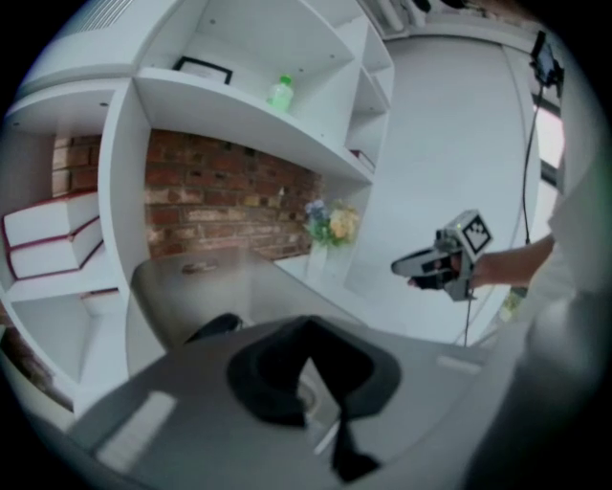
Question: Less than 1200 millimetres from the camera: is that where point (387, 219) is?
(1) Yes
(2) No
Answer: (1)

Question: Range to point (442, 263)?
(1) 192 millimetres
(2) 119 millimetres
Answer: (1)

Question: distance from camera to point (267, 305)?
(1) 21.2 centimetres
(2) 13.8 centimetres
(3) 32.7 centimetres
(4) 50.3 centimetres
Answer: (3)

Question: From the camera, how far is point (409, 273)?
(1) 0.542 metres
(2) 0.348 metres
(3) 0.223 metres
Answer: (3)

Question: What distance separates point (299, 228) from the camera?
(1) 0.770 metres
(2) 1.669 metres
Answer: (1)

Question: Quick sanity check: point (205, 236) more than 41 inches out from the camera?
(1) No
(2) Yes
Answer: (1)

